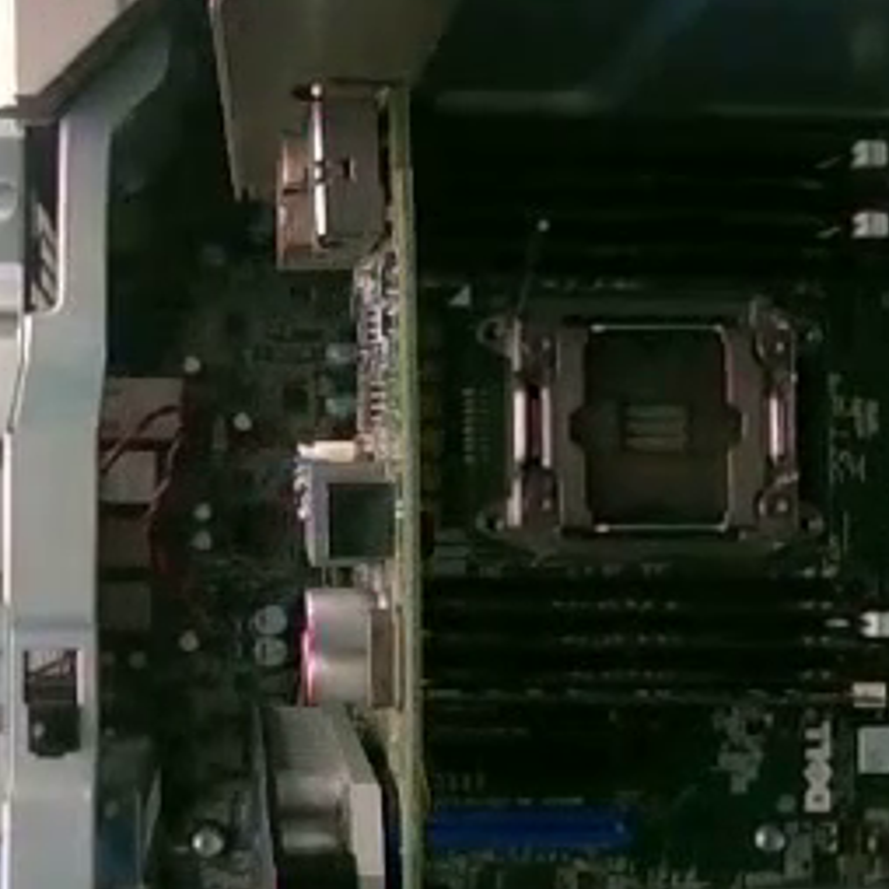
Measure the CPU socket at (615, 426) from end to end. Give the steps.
True size ~ 8.4 cm
Opposite edges: (514, 428), (797, 423)
Apparent size = sqrt((797 - 514)**2 + (428 - 423)**2) = 283 px
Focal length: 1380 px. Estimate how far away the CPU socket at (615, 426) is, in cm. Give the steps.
Depth = focal length * true size / apparent size = 1380 * 8.4 / 283 = 41.0 cm
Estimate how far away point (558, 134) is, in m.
0.406
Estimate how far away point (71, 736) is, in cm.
25.3
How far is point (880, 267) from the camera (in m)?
0.410
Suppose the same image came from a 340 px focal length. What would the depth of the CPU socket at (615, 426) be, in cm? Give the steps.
Depth = focal length * true size / apparent size = 340 * 8.4 / 283 = 10.1 cm
